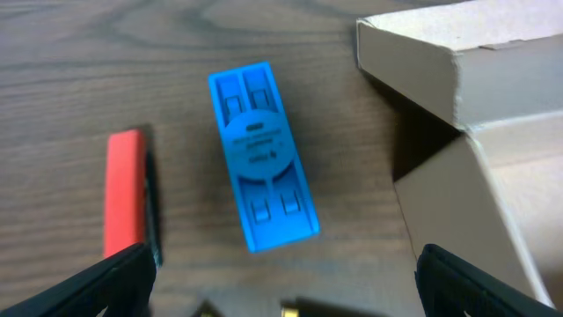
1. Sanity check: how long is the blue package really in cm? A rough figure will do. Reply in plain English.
My estimate is 14 cm.
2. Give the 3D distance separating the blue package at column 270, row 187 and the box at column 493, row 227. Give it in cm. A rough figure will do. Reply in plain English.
Roughly 13 cm.
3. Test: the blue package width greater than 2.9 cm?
yes
